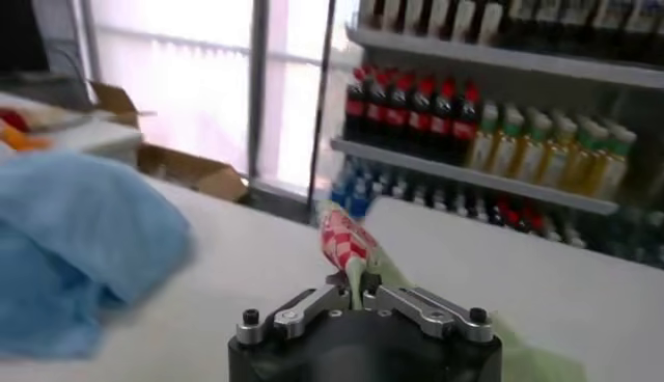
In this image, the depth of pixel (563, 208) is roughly 121 cm.
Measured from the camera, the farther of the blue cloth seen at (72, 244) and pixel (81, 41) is pixel (81, 41).
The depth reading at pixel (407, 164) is 113 cm.
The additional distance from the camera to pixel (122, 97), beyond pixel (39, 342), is 172 cm.
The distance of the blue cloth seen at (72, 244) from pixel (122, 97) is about 208 cm.
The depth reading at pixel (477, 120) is 103 cm.
